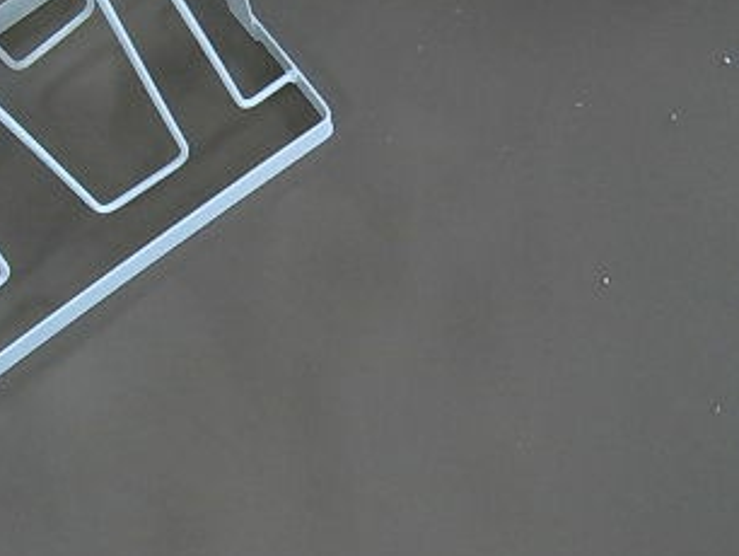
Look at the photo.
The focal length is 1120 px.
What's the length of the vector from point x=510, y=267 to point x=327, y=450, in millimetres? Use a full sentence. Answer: The vector from point x=510, y=267 to point x=327, y=450 has a length of 104 millimetres.
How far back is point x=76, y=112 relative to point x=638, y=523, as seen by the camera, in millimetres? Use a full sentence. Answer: The range offset of point x=76, y=112 beyond point x=638, y=523 is 64 millimetres.
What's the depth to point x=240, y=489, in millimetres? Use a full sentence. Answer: In camera coordinates, point x=240, y=489 has a depth of 428 millimetres.
